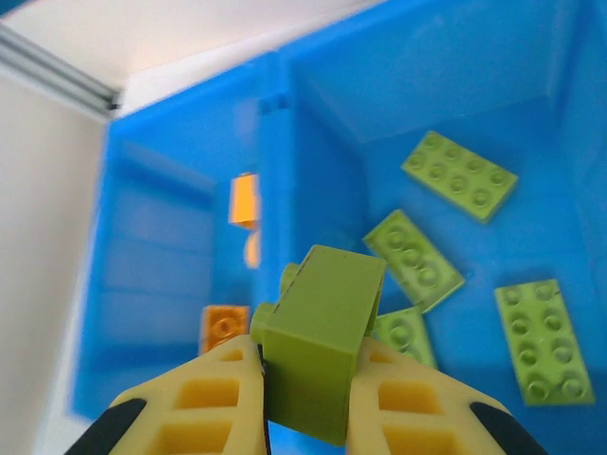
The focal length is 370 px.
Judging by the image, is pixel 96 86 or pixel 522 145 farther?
pixel 96 86

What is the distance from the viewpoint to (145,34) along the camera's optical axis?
0.409 meters

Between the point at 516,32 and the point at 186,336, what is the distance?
0.300 metres

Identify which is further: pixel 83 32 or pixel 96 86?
pixel 96 86

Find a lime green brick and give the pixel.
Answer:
(322,332)

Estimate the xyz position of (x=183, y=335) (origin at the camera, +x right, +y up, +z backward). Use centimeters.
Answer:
(-9.6, -8.8, -30.2)

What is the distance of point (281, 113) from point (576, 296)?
19.2cm

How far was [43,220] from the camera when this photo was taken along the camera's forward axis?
493 mm

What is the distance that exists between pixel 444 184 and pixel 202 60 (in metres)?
0.325

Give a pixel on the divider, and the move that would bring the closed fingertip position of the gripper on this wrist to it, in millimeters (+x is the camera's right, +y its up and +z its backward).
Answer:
(276,153), offset (-15, 73, -101)

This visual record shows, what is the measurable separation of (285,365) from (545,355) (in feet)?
0.616

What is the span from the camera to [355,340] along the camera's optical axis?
0.070m

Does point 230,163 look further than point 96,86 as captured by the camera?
No

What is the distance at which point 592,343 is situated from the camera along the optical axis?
197 mm

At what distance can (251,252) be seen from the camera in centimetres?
28.3

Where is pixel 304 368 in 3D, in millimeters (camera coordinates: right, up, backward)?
(1, -28, -73)

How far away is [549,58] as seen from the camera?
0.655 ft

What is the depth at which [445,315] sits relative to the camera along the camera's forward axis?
0.237 metres

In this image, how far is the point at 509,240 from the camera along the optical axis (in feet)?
0.752
